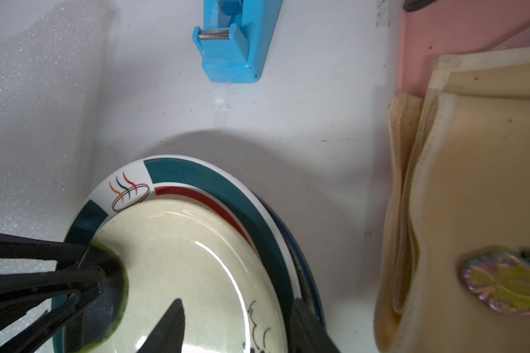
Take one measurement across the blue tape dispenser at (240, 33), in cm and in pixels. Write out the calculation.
Real size ≈ 5.6 cm
Edge pixels: (204, 24), (270, 41)
Size in pixels = √((270 - 204)² + (41 - 24)²) = 68 px
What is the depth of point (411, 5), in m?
0.14
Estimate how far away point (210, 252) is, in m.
0.13
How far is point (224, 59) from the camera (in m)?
0.17
